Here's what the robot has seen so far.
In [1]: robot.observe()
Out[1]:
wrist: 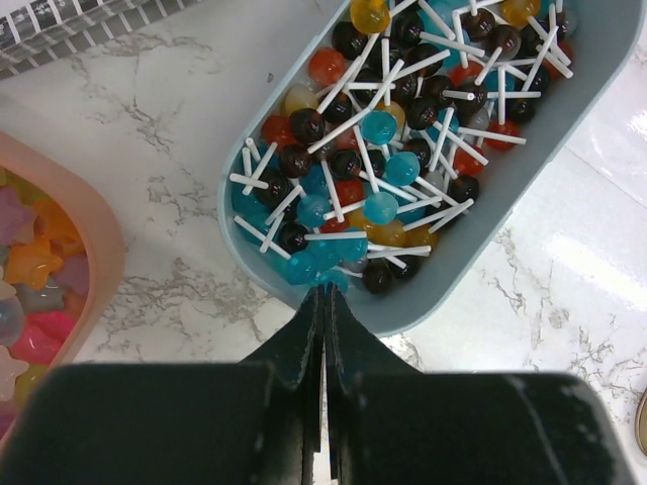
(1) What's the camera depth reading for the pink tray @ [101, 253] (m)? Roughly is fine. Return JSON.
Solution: {"value_m": 0.14}
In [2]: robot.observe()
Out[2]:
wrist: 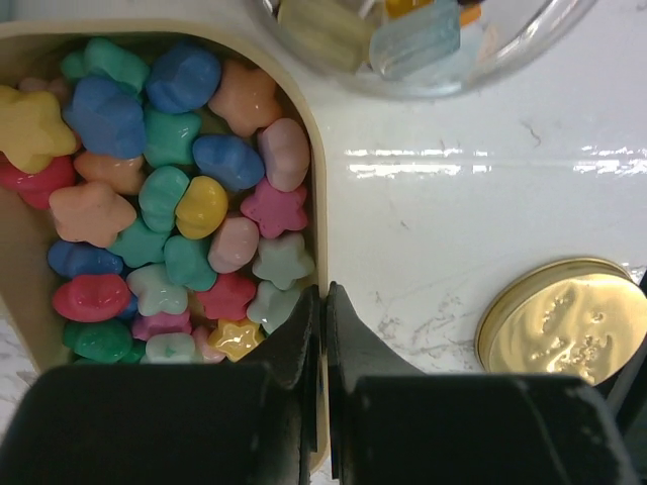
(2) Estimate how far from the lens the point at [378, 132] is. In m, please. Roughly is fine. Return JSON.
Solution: {"value_m": 0.15}
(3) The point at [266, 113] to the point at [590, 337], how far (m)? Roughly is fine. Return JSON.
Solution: {"value_m": 0.19}
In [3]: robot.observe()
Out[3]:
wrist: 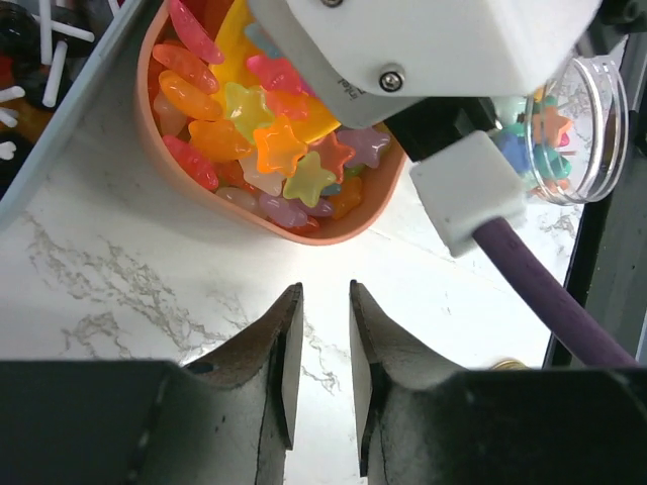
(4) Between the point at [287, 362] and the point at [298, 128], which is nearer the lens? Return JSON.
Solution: {"value": "point at [287, 362]"}
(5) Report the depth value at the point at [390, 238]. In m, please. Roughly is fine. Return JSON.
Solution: {"value_m": 0.22}
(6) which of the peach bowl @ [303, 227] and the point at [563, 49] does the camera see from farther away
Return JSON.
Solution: {"value": "peach bowl @ [303, 227]"}
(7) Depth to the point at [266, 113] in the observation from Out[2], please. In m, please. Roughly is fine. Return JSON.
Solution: {"value_m": 0.12}
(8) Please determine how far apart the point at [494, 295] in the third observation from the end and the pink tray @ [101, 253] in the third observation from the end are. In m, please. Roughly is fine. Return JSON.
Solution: {"value_m": 0.19}
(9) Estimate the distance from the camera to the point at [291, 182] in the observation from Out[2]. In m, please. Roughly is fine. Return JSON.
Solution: {"value_m": 0.13}
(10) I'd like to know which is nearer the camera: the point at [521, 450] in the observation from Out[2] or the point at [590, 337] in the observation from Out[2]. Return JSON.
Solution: {"value": "point at [521, 450] in the observation from Out[2]"}
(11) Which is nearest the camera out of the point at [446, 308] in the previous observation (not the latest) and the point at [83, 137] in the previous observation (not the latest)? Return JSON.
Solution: {"value": "point at [83, 137] in the previous observation (not the latest)"}
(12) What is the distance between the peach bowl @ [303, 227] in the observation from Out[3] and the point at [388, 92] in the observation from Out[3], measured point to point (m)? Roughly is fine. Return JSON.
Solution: {"value_m": 0.08}
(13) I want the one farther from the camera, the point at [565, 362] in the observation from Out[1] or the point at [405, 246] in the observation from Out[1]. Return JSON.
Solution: {"value": "point at [565, 362] in the observation from Out[1]"}
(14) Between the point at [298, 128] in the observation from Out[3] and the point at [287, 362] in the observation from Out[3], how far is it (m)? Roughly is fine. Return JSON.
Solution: {"value_m": 0.08}
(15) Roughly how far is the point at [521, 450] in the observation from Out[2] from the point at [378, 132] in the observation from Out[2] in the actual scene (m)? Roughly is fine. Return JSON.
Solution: {"value_m": 0.13}
